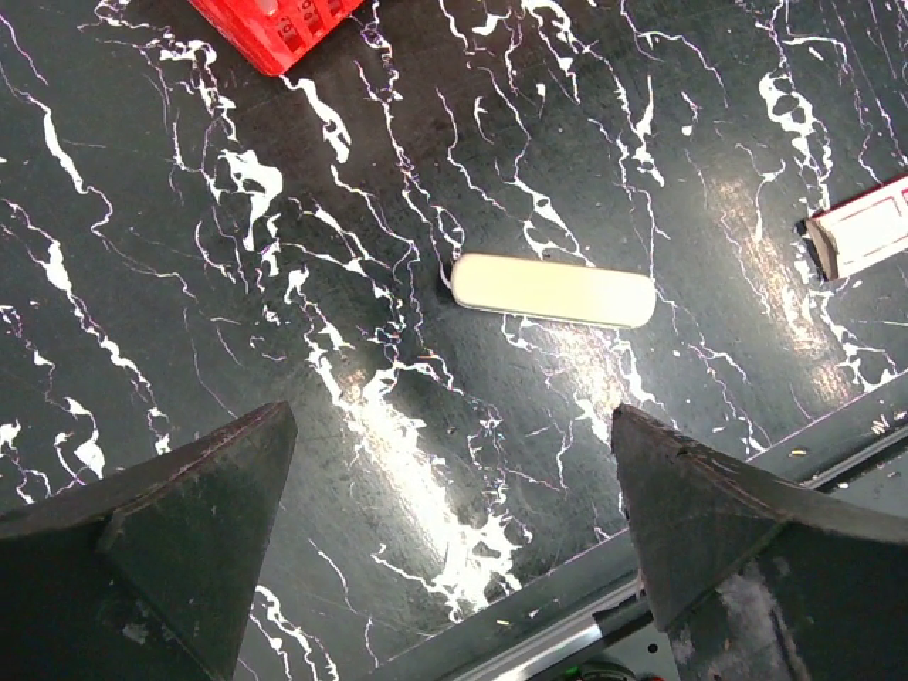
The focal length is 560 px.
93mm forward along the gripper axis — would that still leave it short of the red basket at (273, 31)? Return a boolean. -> True
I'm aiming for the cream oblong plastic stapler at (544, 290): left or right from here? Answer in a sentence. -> The cream oblong plastic stapler at (544, 290) lies to the gripper's right.
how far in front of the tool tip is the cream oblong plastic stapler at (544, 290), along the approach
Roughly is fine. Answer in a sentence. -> Measured along the approach axis, the fingertips are short of the cream oblong plastic stapler at (544, 290) by 122mm.
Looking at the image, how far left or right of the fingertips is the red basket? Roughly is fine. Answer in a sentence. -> Laterally, the red basket lies away from the gripper tips by 86mm to the left.
